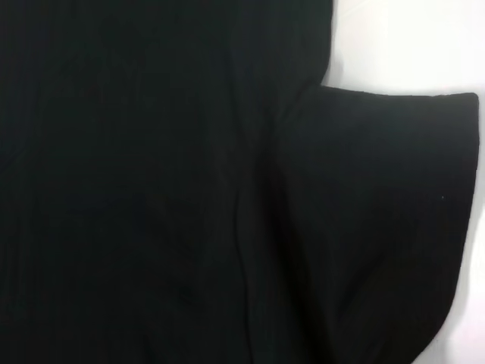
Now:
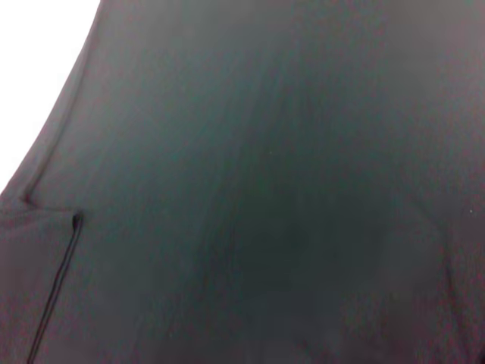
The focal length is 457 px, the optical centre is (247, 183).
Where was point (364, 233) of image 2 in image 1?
[159, 87]
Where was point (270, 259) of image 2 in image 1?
[85, 150]
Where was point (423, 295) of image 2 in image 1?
[214, 118]
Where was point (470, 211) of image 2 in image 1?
[242, 21]
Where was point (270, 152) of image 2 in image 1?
[69, 51]
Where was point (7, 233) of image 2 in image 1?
out of view
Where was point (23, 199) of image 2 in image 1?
out of view
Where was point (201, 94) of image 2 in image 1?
[3, 27]
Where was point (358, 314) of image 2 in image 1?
[165, 161]
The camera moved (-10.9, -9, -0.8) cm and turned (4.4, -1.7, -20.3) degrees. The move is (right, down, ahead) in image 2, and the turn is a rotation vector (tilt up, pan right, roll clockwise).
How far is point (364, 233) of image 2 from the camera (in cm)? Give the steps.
Match in image 1: (159, 87)
Lens distortion: small
Without the rotation = (159, 87) rotated by (-4.4, 1.7, 20.3) degrees = (206, 101)
Disparity in x = 206 - 364 = -158 px
Pixels from centre = 206 - 247 = -41 px
Depth = (focal length * move right - pixels from centre * move ahead) / disparity = (457 * (-10.9) - (-41) * (-0.8)) / (-158) = (-4981.3 - 32.8) / (-158) = -5014.1 / (-158) = 31.7 cm
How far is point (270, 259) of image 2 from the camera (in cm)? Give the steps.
Match in image 1: (85, 150)
Lens distortion: small
Without the rotation = (85, 150) rotated by (-4.4, 1.7, 20.3) degrees = (116, 134)
Disparity in x = 116 - 270 = -154 px
Pixels from centre = 116 - 247 = -131 px
Depth = (focal length * move right - pixels from centre * move ahead) / disparity = (457 * (-10.9) - (-131) * (-0.8)) / (-154) = (-4981.3 - 104.8) / (-154) = -5086.1 / (-154) = 33.0 cm
